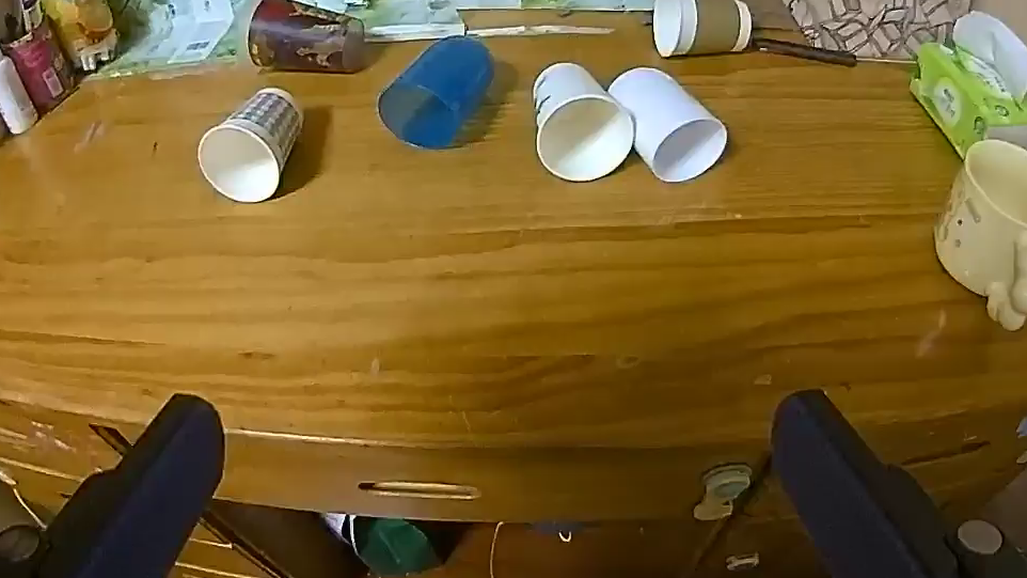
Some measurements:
Prompt: What would you say the width of the glossy blue plastic tumbler at pixel (439, 92) is in m?
Response: ~0.066 m

Prompt: How long is it, the glossy blue plastic tumbler at pixel (439, 92) in m?
Response: ~0.108 m

Prompt: Which one is more in the foreground, the glossy blue plastic tumbler at pixel (439, 92) or the dark red printed cup at pixel (285, 33)?
Response: The glossy blue plastic tumbler

